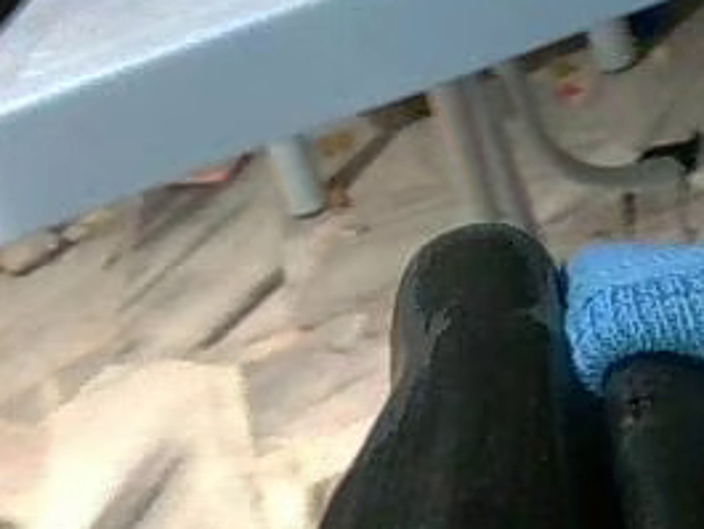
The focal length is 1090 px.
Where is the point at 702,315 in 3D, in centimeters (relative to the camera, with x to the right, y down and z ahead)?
(2.5, 0.4, 7.6)

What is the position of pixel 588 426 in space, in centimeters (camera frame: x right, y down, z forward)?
(1.6, 1.1, 7.3)

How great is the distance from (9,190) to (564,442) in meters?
0.33

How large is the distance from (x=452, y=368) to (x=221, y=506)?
52.52 inches

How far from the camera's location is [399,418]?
7.2 cm

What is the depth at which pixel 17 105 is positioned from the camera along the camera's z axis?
35.6 cm

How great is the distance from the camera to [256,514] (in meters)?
1.33

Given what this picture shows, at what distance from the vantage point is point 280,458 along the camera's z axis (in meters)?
1.40

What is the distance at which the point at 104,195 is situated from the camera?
37.8cm

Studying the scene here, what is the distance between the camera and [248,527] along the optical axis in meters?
1.31

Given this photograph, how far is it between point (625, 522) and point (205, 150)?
32.3cm

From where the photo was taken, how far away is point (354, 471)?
0.07 meters

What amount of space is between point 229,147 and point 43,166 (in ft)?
0.20

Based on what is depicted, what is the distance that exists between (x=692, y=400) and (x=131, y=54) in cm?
31.9

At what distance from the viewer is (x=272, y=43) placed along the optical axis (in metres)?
0.36

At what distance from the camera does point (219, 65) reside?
0.36 m

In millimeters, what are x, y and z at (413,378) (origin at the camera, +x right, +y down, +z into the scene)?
(4, 8, 75)
